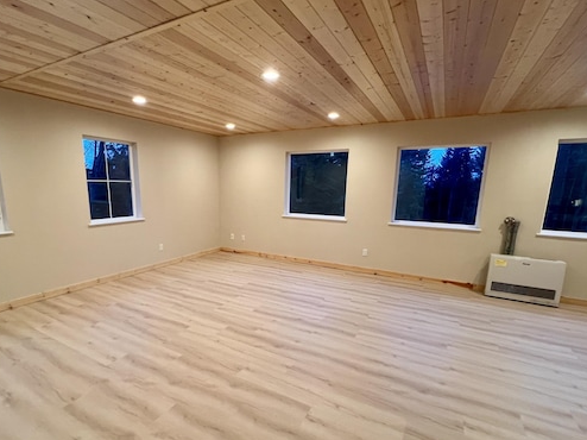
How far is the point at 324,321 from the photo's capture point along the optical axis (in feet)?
10.2

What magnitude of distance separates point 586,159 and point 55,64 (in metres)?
5.83

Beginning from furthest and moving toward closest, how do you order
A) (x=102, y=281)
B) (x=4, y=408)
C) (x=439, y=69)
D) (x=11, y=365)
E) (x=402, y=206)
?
(x=402, y=206) → (x=102, y=281) → (x=439, y=69) → (x=11, y=365) → (x=4, y=408)

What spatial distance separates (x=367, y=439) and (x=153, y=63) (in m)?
3.07

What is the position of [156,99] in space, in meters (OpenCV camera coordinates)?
(-1.59, -1.37, 3.44)

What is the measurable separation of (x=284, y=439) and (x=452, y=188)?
4.30 metres

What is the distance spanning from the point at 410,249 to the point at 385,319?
6.11ft

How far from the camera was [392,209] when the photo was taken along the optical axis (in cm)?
493

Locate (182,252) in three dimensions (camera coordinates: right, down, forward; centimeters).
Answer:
(-210, 62, 539)

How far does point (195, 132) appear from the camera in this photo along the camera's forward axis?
551cm

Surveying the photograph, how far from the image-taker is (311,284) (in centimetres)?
431

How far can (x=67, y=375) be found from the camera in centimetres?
197

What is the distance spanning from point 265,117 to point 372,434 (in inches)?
155

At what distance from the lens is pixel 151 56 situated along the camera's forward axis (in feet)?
7.68

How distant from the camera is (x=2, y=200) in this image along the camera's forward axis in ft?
9.93

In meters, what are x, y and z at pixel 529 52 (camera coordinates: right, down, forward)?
(1.68, -1.19, 2.46)

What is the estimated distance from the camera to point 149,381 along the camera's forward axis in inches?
78.0

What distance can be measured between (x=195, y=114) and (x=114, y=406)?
3611mm

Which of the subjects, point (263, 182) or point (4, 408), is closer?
point (4, 408)

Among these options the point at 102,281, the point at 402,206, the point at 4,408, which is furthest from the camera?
the point at 402,206

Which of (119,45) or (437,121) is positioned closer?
(119,45)

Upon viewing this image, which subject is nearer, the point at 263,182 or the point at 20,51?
the point at 20,51

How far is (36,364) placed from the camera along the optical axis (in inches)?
81.3
